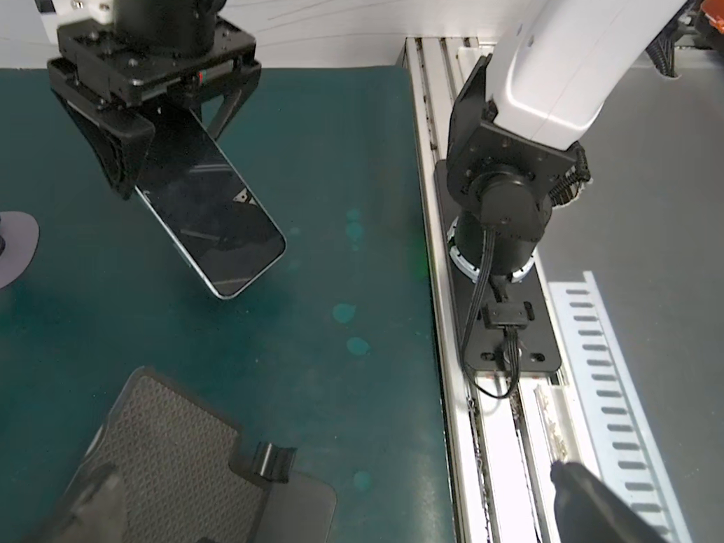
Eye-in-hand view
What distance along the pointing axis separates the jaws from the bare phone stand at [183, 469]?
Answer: 8.3 centimeters.
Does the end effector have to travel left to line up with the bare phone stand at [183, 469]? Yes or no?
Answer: Yes.
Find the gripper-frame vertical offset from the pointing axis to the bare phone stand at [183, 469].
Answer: 10.1 centimeters down.
